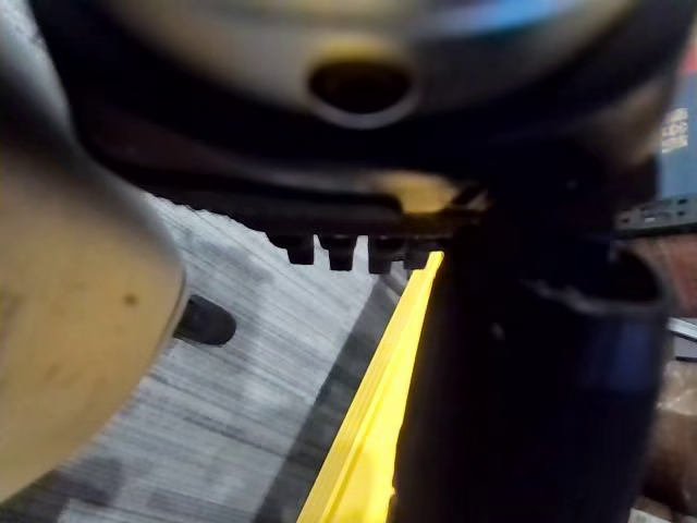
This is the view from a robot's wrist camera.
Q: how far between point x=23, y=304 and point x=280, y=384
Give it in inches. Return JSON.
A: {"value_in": 25.9}
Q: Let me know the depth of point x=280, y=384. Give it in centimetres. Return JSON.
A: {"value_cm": 69.2}
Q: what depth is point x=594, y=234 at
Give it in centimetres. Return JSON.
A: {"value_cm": 5.3}
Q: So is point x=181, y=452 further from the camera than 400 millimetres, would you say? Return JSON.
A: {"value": true}
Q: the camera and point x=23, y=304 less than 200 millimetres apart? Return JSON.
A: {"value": true}
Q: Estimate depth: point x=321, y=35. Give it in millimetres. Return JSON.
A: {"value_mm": 40}
